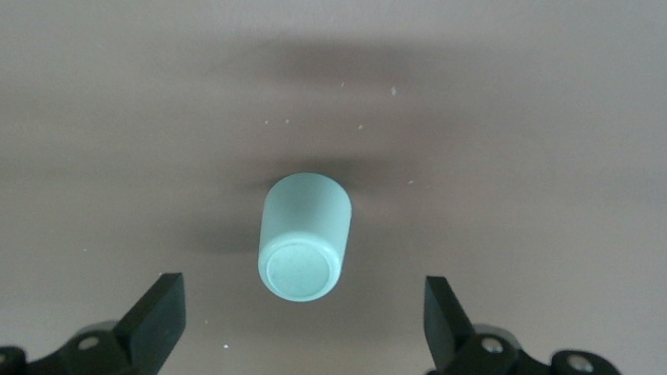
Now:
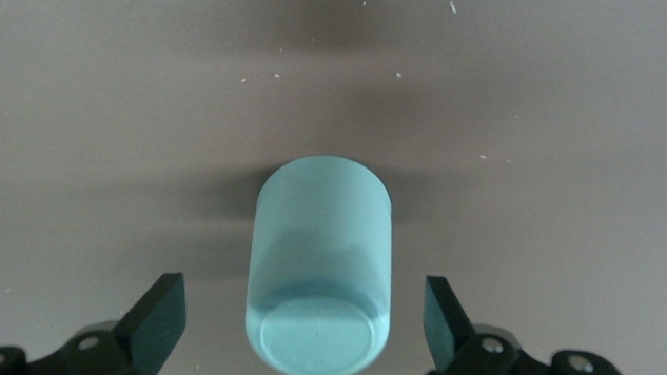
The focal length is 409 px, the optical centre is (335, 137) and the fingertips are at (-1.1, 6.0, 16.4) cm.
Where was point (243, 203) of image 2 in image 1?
[257, 200]
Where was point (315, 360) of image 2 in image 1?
[297, 287]
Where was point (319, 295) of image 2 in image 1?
[301, 245]
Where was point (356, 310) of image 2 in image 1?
[322, 256]
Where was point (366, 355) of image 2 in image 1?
[326, 285]
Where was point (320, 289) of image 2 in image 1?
[303, 242]
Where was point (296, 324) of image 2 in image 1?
[287, 263]
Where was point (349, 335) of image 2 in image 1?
[317, 272]
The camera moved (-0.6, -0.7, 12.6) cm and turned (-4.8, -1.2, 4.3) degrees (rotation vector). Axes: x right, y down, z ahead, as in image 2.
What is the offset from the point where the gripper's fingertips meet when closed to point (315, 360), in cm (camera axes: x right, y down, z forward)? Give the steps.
Same point in image 1: (297, 287)
Lens distortion: small
Corrected for the turn = (297, 287) rotated by (4.8, 1.2, -4.3) degrees = (316, 251)
Shift in y = 251 - 360 = -109 px
Pixels from centre = 251 - 137 = 114 px
Depth = (focal length × move down - pixels from centre × move ahead) / shift = (409 × (-0.7) - 114 × 12.6) / (-109) = (-286.3 - 1436.4) / (-109) = -1722.7 / (-109) = 15.8 cm
Right of the camera = (x - centre x) × depth / focal length = (315 - 335) × 15.8 / 409 = -0.8 cm
Down from the camera = (y - centre y) × depth / focal length = (360 - 137) × 15.8 / 409 = 8.6 cm
Offset = (right, down, depth) - fingertips = (-0.8, 8.6, 15.8) - (-1.1, 6.0, 16.4) = (0.3, 2.6, -0.6) cm
Is that point where the fingertips would close? no
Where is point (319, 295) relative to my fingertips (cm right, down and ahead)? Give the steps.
Same point in image 1: (301, 245)
Lens distortion: small
Corrected for the turn = (301, 245) rotated by (4.8, 1.2, -4.3) degrees = (317, 211)
Shift in y = 211 - 295 = -84 px
Pixels from centre = 211 - 137 = 74 px
Depth = (focal length × move down - pixels from centre × move ahead) / shift = (409 × (-0.7) - 74 × 12.6) / (-84) = (-286.3 - 932.4) / (-84) = -1218.7 / (-84) = 14.5 cm
Right of the camera = (x - centre x) × depth / focal length = (319 - 335) × 14.5 / 409 = -0.6 cm
Down from the camera = (y - centre y) × depth / focal length = (295 - 137) × 14.5 / 409 = 5.6 cm
Offset = (right, down, depth) - fingertips = (-0.6, 5.6, 14.5) - (-1.1, 6.0, 16.4) = (0.5, -0.4, -1.9) cm
Is that point where the fingertips would close? yes
